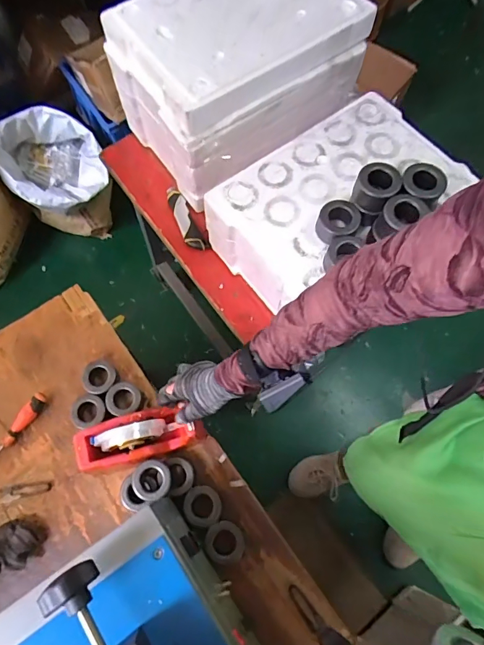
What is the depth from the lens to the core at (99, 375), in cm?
76.4
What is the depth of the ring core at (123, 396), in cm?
75.0
